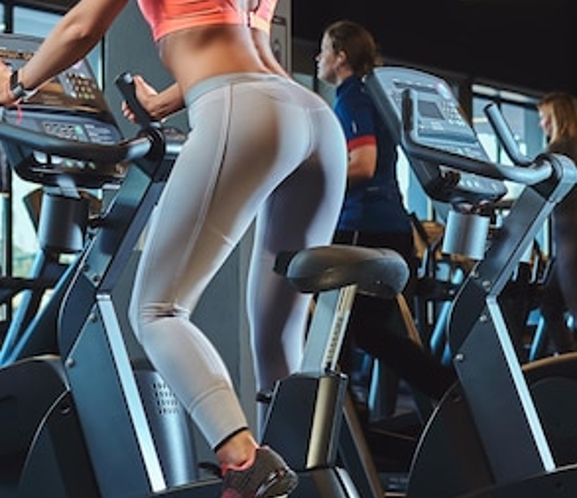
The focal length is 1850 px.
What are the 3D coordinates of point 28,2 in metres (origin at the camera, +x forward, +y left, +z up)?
(12.25, 1.72, 1.63)

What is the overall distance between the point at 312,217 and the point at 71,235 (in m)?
1.24

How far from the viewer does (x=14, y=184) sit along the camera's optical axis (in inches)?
486

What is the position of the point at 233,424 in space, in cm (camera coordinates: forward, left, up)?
(275, 8, -26)

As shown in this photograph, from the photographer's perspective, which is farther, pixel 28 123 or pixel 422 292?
pixel 422 292

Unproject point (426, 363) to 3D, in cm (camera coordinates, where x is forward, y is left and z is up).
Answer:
(526, -39, -32)

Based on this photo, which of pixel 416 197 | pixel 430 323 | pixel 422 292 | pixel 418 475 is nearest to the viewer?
pixel 418 475

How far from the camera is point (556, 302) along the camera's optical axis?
893 centimetres

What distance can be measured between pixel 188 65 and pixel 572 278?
14.2ft

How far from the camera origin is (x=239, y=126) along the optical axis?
9.41 feet

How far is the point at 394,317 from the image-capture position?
5.32 meters

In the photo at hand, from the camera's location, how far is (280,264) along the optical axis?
2975mm

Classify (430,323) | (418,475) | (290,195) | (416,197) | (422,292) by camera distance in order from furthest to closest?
(416,197) > (430,323) > (422,292) > (418,475) > (290,195)

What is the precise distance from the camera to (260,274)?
122 inches

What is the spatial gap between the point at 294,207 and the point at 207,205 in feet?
0.65

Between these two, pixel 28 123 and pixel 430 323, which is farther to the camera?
pixel 430 323

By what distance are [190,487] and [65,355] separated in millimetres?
417

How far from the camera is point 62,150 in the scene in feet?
9.95

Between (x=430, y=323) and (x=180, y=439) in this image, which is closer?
(x=180, y=439)

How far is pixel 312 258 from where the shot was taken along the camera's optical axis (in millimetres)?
2744

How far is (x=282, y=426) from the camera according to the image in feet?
9.18

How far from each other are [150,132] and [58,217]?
1.10 meters

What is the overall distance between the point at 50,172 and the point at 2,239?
29.6ft
